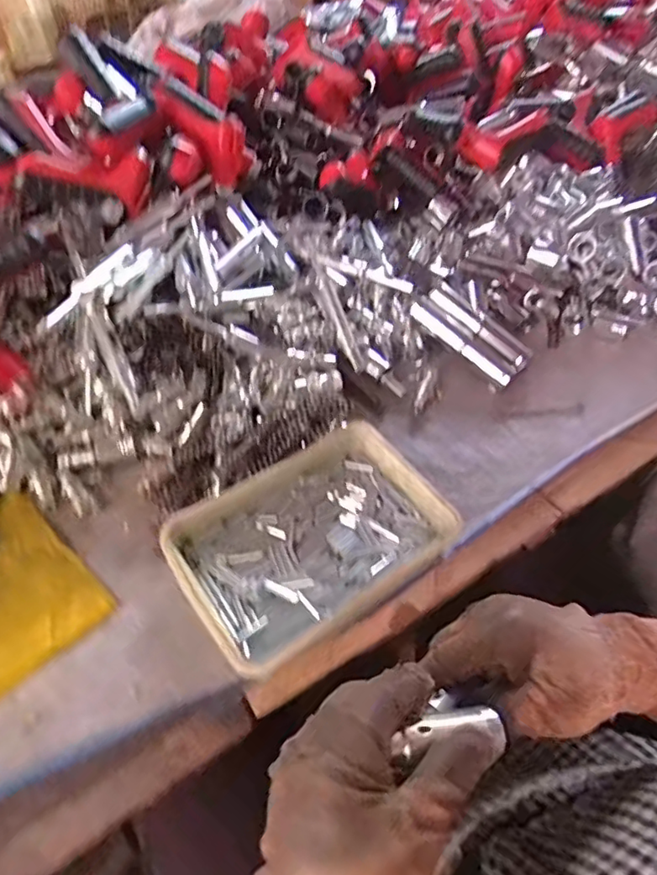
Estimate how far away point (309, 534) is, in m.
0.423
